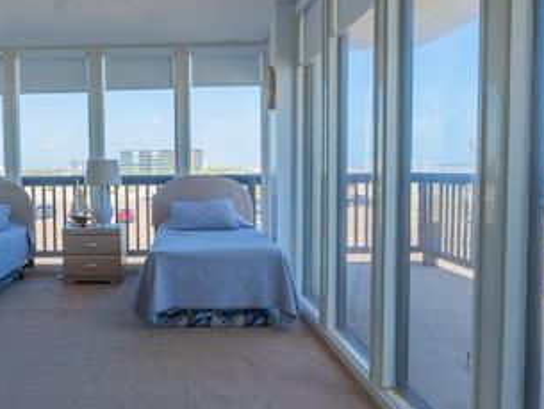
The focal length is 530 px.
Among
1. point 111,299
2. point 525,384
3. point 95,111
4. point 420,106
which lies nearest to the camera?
point 525,384

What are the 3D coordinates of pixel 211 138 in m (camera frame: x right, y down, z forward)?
(-0.67, -0.70, 5.56)

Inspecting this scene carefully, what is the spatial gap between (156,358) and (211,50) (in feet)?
11.5

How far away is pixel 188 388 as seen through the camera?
8.65ft

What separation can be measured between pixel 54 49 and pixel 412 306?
14.6ft

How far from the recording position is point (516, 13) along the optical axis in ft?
5.29

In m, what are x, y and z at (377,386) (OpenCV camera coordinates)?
(0.46, 0.84, 2.61)

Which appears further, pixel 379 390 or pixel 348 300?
pixel 348 300

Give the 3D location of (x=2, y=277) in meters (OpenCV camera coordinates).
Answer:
(-2.34, 0.64, 4.25)

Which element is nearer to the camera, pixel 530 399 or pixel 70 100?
pixel 530 399

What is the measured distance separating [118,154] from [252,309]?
8.52 feet

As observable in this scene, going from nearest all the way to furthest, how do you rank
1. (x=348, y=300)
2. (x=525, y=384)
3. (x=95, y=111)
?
(x=525, y=384)
(x=348, y=300)
(x=95, y=111)

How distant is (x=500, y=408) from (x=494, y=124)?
0.83 meters

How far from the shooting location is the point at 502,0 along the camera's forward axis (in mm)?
1642

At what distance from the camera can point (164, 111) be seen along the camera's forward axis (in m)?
5.46

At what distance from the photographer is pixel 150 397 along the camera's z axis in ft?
8.21

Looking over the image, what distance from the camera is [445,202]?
2245mm

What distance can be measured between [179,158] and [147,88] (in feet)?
2.66

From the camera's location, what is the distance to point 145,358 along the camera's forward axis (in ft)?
9.88

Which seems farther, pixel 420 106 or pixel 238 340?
pixel 238 340

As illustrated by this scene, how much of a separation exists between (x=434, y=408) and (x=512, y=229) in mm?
1025

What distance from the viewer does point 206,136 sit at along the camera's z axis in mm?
5544

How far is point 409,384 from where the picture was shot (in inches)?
100
